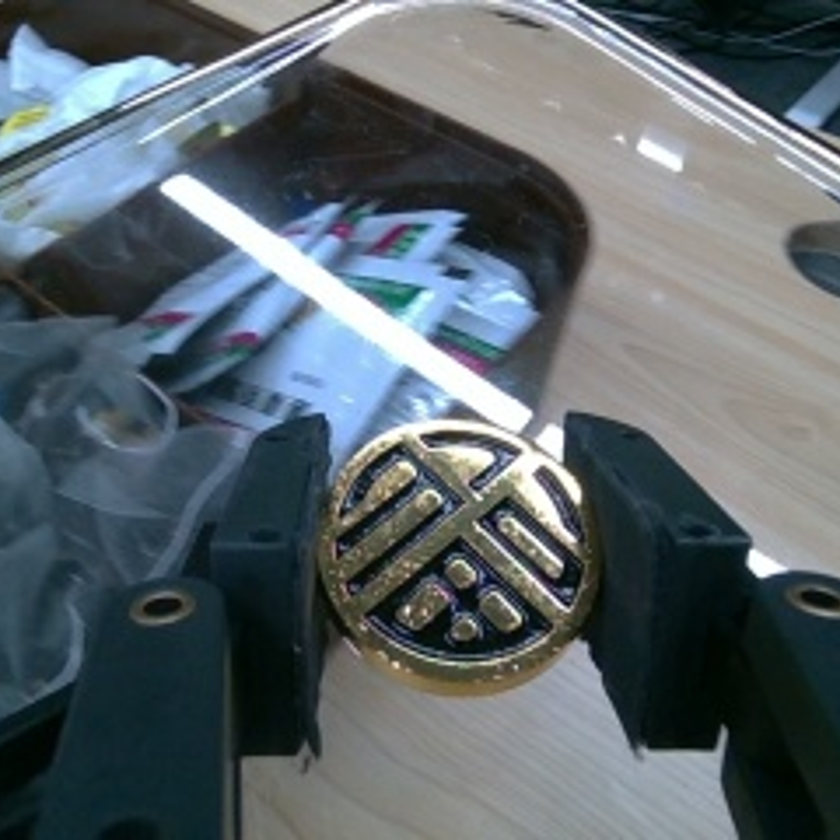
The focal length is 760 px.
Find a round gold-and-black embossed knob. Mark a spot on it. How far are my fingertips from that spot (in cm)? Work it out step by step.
Where the fingertips would meet: at (443, 464), depth ≈ 11.2 cm
Round gold-and-black embossed knob: at (460, 568), depth ≈ 8.3 cm
Forward = object depth - fingertip depth = 8.3 - 11.2 = -2.9 cm
Right of the fingertips ≈ 0.0 cm
Down from the fingertips ≈ 1.0 cm
Distance = √(forward² + right² + down²) = √((-2.9)² + 0.0² + 1.0²) = 3.1 cm
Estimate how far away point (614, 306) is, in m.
0.284
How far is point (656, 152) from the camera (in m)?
0.343
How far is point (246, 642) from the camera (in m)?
0.072
